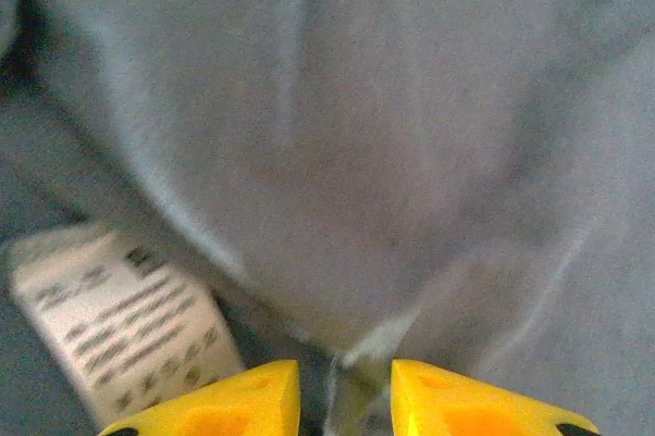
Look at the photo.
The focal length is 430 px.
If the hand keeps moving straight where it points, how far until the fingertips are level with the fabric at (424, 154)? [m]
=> 0.043 m.
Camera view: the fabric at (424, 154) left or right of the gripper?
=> Right.
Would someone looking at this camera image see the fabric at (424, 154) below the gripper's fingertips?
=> No.
